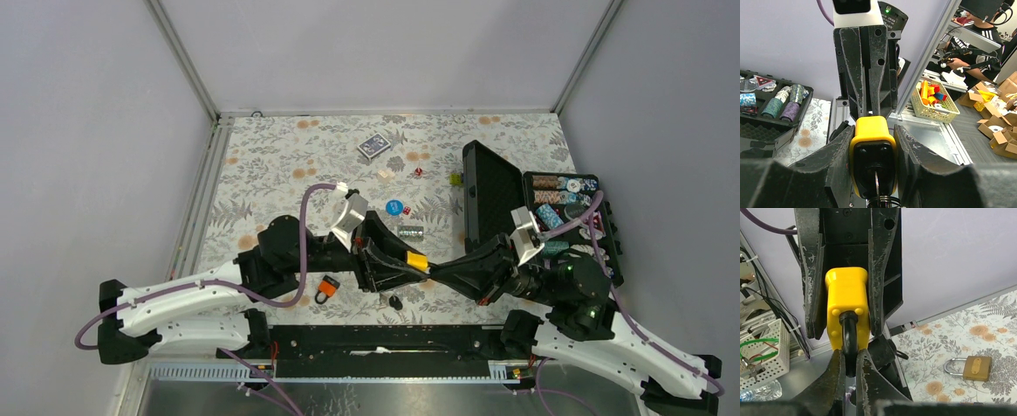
larger camera distance the surface at (840, 338) or the brass padlock at (968, 367): the brass padlock at (968, 367)
more distant: the surface at (867, 311) or the surface at (886, 354): the surface at (886, 354)
the surface at (842, 407) observed depth: 2.7 inches
viewer distance to the surface at (818, 242): 6.9 inches
